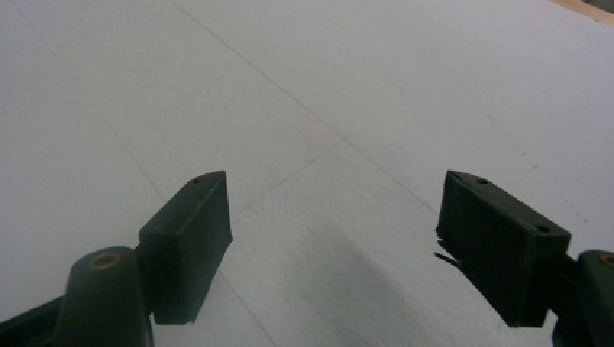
Operator: Which one is closer to the lens, the spot at (319, 250) or the spot at (488, 28), in this image?
Robot: spot at (319, 250)
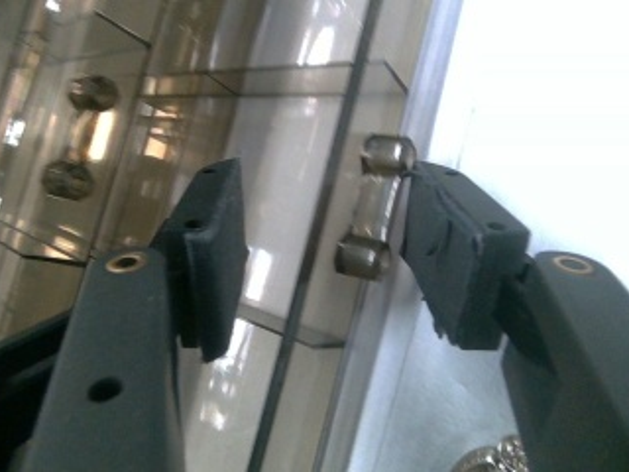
Operator: Which one is closer to the lens, the spot at (484, 152) or the spot at (264, 299), in this image?
Robot: spot at (484, 152)
